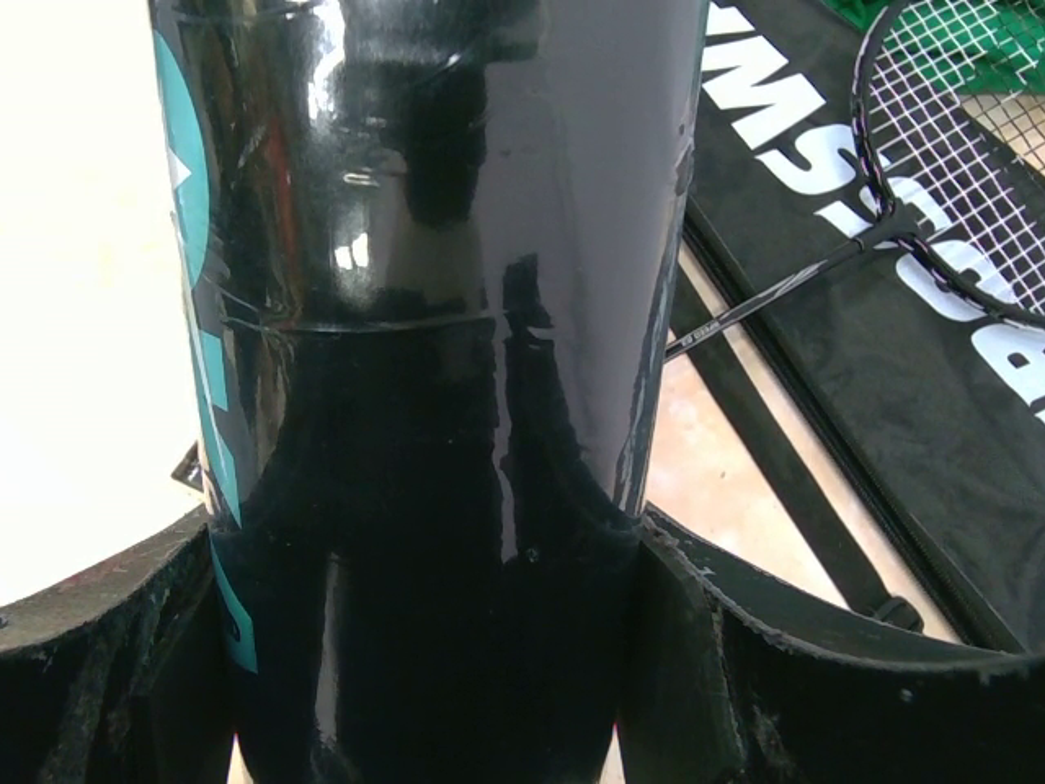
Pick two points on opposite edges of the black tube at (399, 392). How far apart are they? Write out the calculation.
Physical size ≈ 5.5 cm
Endpoints: (200, 392), (657, 392)
Size in the image = 657 - 200 = 457 px
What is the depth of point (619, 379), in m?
0.081
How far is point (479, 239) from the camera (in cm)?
6.8
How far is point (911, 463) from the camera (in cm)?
31.3
